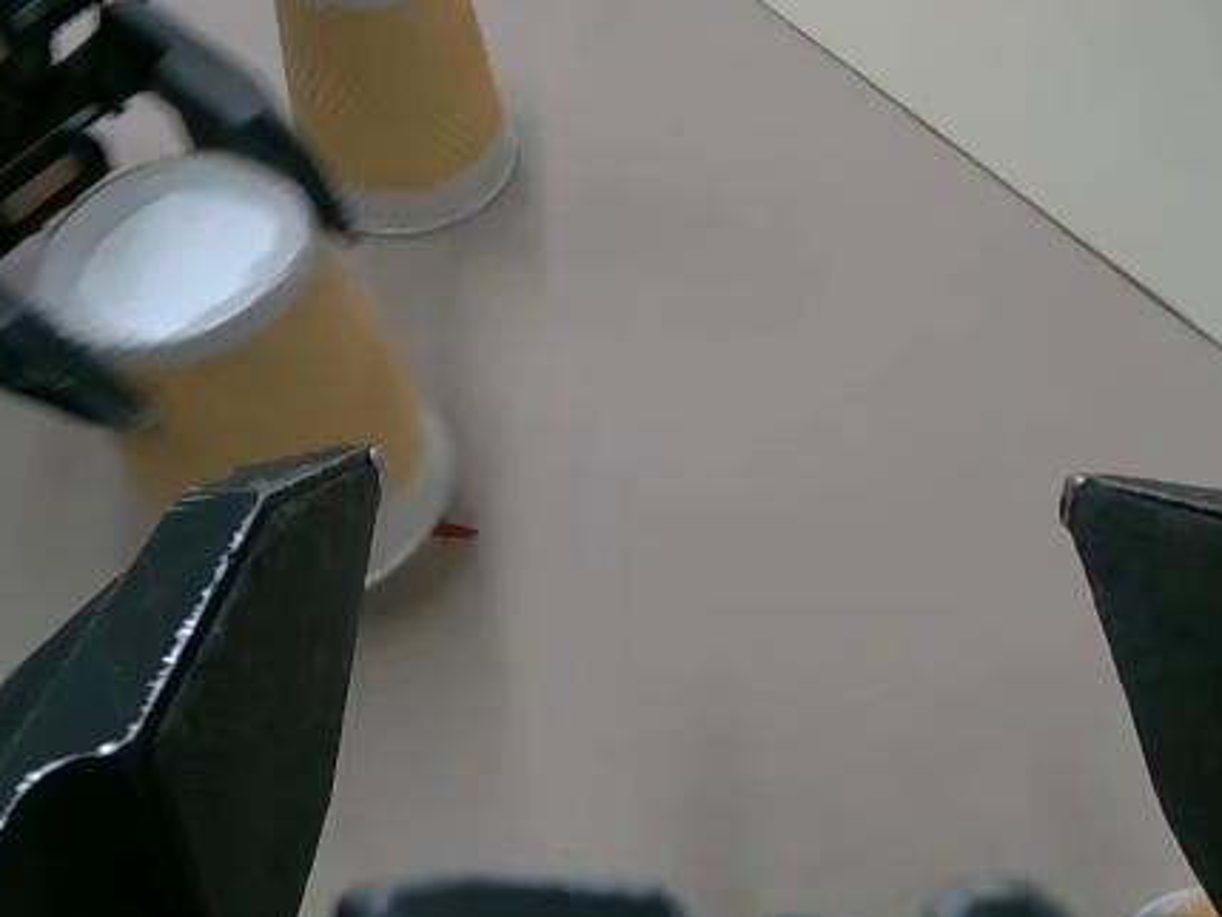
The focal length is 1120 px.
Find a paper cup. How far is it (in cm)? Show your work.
Location: (383, 55)
Opposite edges: (289, 88), (479, 28)
Apparent span = √((479 - 289)² + (88 - 28)²) = 199 px
True span ≈ 6.0 cm
Depth = focal length × true span / apparent span = 1120 × 6.0 / 199 = 33.8 cm
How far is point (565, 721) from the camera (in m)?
0.282
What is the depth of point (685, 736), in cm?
27.9
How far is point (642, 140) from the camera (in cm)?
41.9
